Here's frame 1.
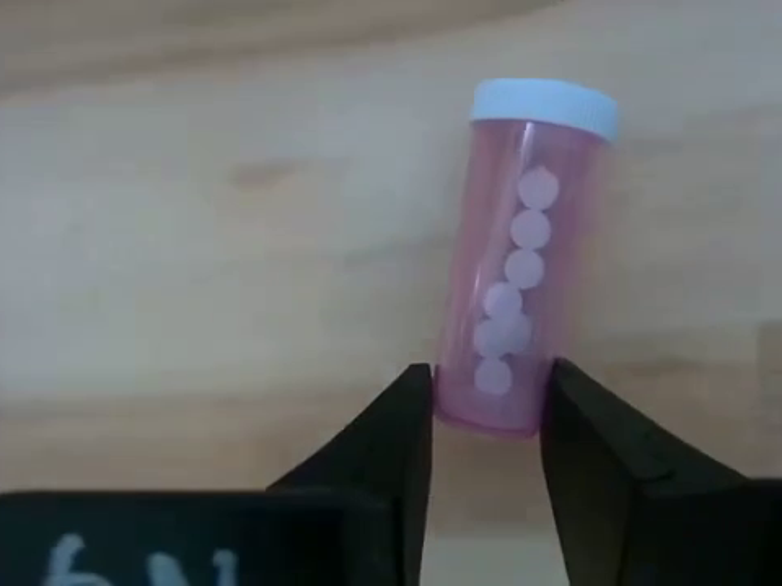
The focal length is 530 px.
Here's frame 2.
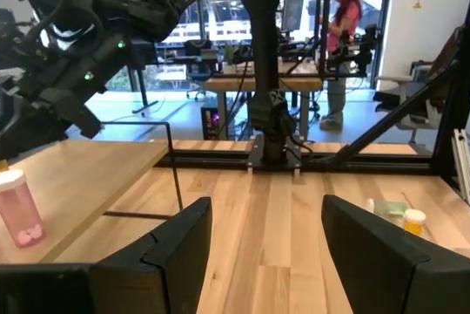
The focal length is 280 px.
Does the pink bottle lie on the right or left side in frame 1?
right
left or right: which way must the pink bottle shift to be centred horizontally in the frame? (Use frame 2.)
right
